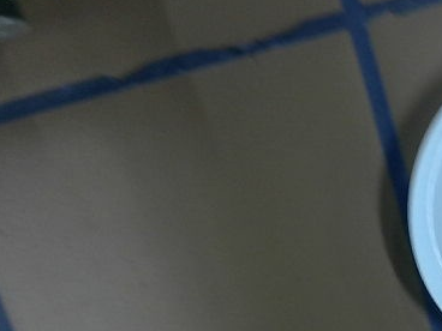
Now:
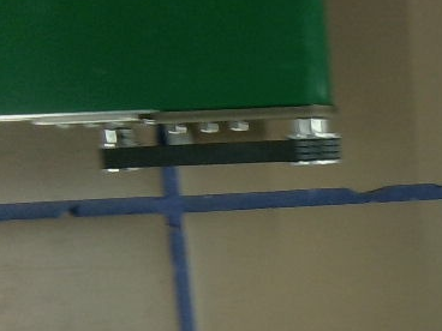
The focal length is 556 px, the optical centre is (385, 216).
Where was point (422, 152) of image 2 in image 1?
[172, 15]
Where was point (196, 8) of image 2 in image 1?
out of view
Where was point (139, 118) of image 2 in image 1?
out of view
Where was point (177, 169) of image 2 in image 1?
out of view
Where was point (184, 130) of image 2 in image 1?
out of view
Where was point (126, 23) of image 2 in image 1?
out of view
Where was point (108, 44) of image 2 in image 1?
out of view
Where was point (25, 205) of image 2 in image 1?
out of view
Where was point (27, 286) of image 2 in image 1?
out of view
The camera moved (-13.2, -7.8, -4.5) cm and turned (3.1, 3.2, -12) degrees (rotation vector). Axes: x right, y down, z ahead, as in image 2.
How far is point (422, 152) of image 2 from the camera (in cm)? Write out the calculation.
Same point in image 1: (172, 15)
Lens distortion: small
With the camera's turn undone = (172, 15) rotated by (-3.1, -3.2, 12) degrees = (184, 2)
Parallax in x = 184 − 422 = -238 px
Pixels from centre = 184 − 385 = -201 px
Depth = (focal length × move right − pixels from centre × move ahead) ÷ parallax = (556 × (-13.2) − (-201) × (-4.5)) ÷ (-238) = (-7339.2 − 904.5) ÷ (-238) = -8243.7 ÷ (-238) = 34.6 cm
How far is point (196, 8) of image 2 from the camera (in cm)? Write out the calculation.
Same point in image 1: out of view, so can't triangulate
Depth by eye ≈ 25.9 cm
